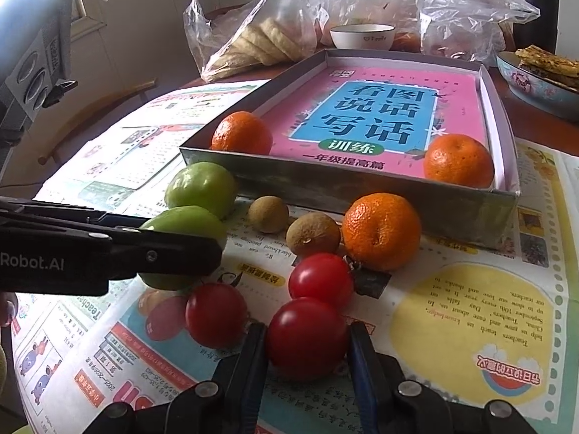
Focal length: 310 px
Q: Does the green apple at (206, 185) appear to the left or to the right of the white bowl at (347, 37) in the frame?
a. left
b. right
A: a. left
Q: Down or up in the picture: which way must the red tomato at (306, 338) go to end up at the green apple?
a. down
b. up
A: b. up
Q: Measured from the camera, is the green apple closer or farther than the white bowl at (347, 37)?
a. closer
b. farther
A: a. closer
